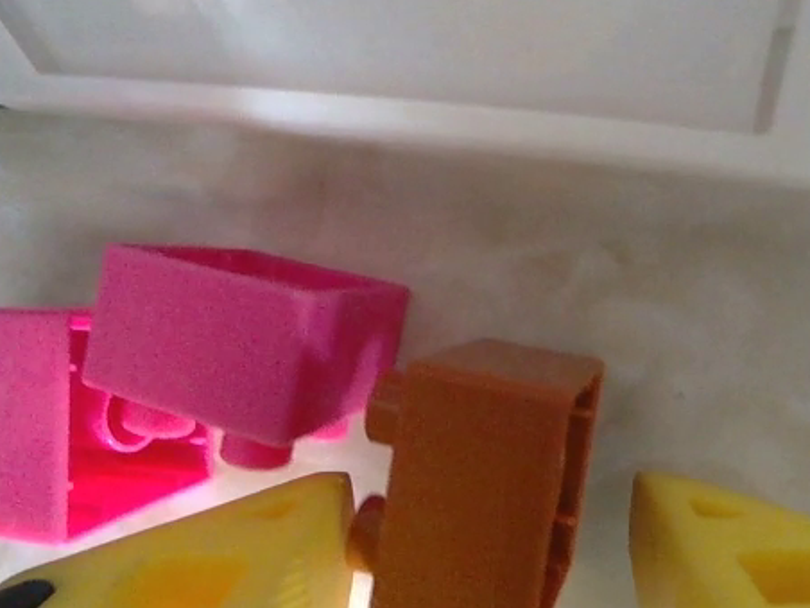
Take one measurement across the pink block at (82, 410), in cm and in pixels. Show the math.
True size ≈ 3.1 cm
Edges: (82, 314), (82, 533)
Size in pixels = 533 − 314 = 219 px
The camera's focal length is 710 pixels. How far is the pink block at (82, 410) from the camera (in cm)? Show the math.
Depth = focal length × true size / size in pixels = 710 × 3.1 / 219 = 10.1 cm
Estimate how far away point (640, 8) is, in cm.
6.5
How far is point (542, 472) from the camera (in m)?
0.076
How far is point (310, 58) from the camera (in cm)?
7.9
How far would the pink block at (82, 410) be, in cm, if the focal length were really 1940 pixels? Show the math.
Depth = focal length × true size / size in pixels = 1940 × 3.1 / 219 = 27.5 cm
